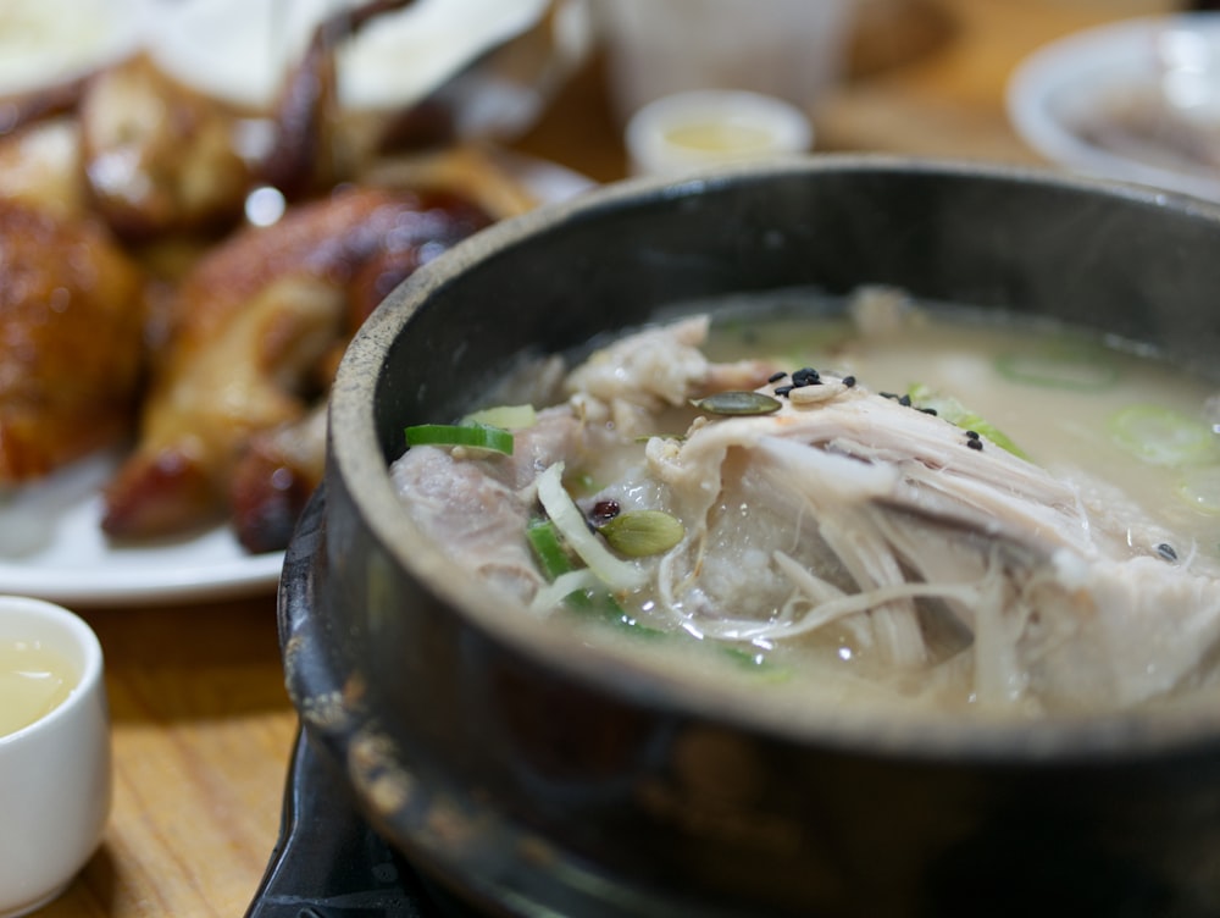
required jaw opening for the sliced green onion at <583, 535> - 4 millimeters.
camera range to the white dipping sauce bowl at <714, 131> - 603 millimeters.
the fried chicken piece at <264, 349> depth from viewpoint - 486 millimeters.
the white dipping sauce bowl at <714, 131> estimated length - 58 millimeters.
